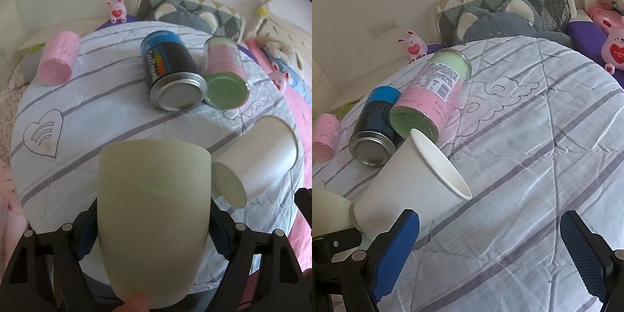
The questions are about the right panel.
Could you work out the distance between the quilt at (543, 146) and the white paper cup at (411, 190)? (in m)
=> About 0.126 m
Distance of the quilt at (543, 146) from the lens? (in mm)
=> About 191 mm
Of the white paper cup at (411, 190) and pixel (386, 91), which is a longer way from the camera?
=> Pixel (386, 91)
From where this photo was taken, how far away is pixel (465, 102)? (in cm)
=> About 28.4 cm
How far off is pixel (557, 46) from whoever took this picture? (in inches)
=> About 12.3 in
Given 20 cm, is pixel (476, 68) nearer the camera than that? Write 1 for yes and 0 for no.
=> 0
